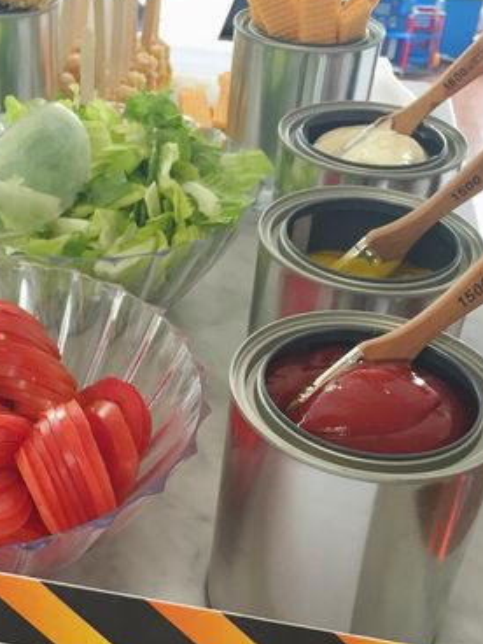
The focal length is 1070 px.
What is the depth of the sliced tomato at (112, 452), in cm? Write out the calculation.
Edge pixels: (93, 402), (128, 496)
True size ≈ 5.9 cm
Size in pixels = √((128 - 93)² + (496 - 402)²) = 100 px
Depth = focal length × true size / size in pixels = 1070 × 5.9 / 100 = 63.1 cm
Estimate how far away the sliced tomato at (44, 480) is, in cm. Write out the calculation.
Edge pixels: (26, 440), (64, 529)
True size ≈ 5.3 cm
Size in pixels = √((64 - 26)² + (529 - 440)²) = 97 px
Depth = focal length × true size / size in pixels = 1070 × 5.3 / 97 = 58.5 cm
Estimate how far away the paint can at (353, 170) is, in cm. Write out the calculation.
Edge pixels: (278, 148), (467, 152)
True size ≈ 16.0 cm
Size in pixels = √((467 - 278)² + (152 - 148)²) = 189 px
Depth = focal length × true size / size in pixels = 1070 × 16.0 / 189 = 90.6 cm
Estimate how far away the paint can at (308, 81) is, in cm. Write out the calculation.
Edge pixels: (229, 82), (373, 82)
True size ≈ 15.0 cm
Size in pixels = 373 - 229 = 144 px
Depth = focal length × true size / size in pixels = 1070 × 15.0 / 144 = 111.5 cm
